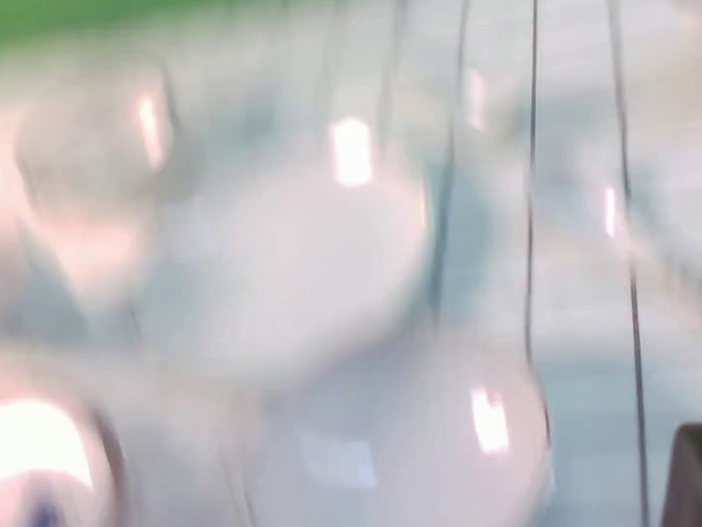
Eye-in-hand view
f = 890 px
Operator: Give me the depth of the surface at column 542, row 222.
Robot: 43.7 centimeters
Operator: depth check: the surface at column 602, row 453 beyond the surface at column 303, row 95? (yes/no)
Robot: no
Operator: Find the depth of the surface at column 292, row 423.
Robot: 42.5 centimeters
Operator: I need to know which is nearer the camera, the surface at column 634, row 392 or the surface at column 285, row 278.
Robot: the surface at column 634, row 392
Operator: How far away from the viewer does the surface at column 428, row 179 sit?
Robot: 48.8 centimeters
Operator: Find the distance between the surface at column 542, row 222 and the surface at column 634, row 392.
Robot: 10.7 centimeters
